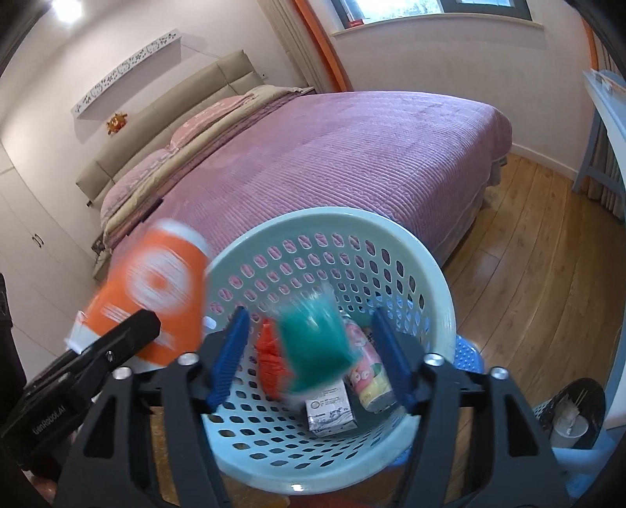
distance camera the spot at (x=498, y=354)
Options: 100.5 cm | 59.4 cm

59.4 cm

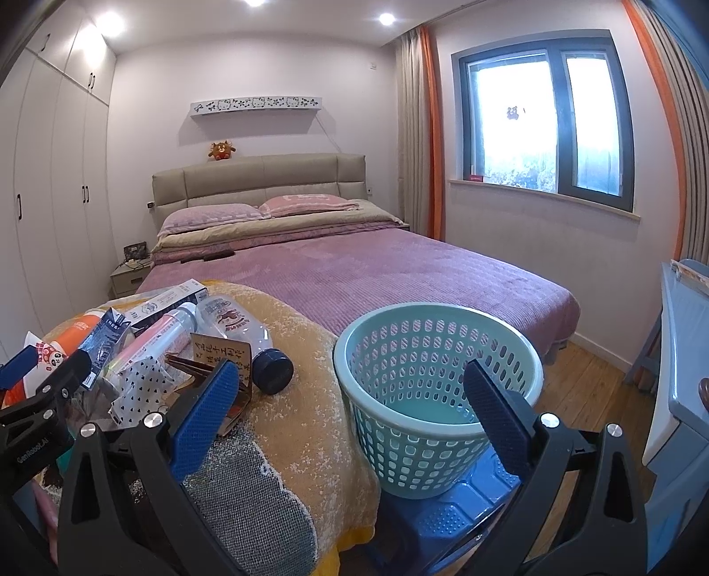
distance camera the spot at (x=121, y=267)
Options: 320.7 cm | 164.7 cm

164.7 cm

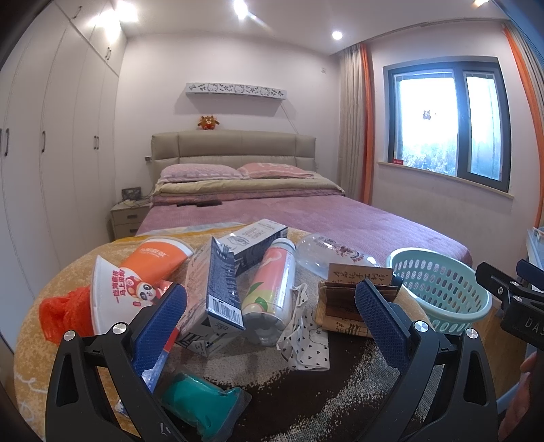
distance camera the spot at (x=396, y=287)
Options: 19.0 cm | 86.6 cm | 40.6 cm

19.0 cm

